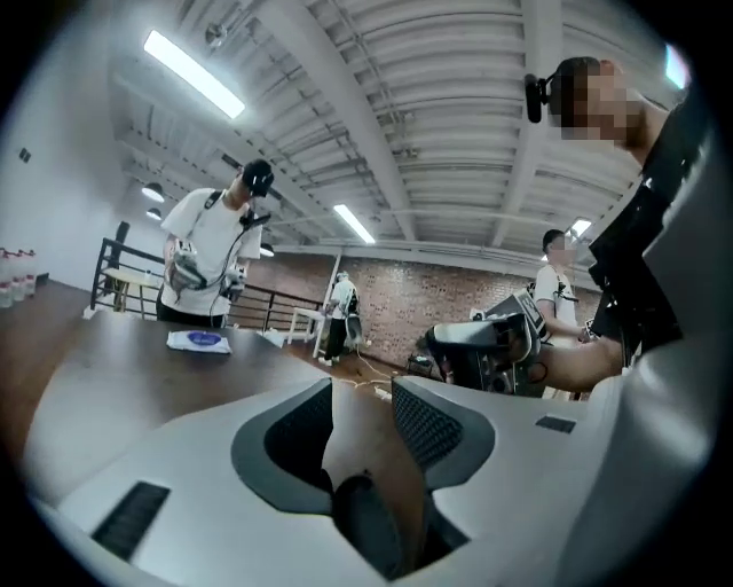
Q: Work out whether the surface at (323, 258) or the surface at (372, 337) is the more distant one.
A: the surface at (323, 258)
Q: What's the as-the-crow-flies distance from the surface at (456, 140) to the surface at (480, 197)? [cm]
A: 105 cm
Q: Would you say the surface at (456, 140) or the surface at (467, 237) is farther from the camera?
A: the surface at (467, 237)
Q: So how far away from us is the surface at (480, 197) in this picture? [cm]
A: 211 cm
